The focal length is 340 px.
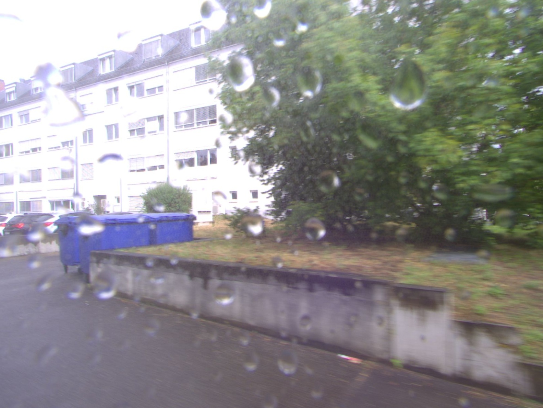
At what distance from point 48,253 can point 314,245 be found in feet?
33.0

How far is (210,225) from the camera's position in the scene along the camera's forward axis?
16274mm

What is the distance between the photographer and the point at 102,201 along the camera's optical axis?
29567 millimetres

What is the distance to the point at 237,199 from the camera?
23835 mm

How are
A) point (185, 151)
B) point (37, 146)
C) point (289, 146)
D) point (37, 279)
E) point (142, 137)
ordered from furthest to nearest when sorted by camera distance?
point (37, 146)
point (142, 137)
point (185, 151)
point (37, 279)
point (289, 146)

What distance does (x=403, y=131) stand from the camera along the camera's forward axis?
15.7 feet

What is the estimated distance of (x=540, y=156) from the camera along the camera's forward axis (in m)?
4.36

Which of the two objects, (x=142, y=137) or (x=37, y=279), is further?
(x=142, y=137)

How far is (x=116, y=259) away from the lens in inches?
226

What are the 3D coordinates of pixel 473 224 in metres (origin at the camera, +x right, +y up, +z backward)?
(3.90, -0.38, -6.40)

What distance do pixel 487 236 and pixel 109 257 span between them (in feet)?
22.9

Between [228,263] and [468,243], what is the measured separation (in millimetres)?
4795

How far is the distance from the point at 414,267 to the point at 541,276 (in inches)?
57.6

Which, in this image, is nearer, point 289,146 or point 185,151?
point 289,146

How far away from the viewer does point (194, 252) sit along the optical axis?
5.53 m

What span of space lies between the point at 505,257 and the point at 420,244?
1.74m

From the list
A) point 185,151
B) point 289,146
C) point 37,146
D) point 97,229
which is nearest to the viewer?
point 289,146

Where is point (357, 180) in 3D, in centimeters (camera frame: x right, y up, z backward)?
(139, 36, -546)

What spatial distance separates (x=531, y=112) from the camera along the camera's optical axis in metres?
6.08

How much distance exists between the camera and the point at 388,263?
176 inches

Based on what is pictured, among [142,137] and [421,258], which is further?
[142,137]

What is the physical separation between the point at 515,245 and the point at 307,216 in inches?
152

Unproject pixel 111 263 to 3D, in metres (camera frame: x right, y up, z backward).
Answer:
(-2.74, -0.98, -5.81)
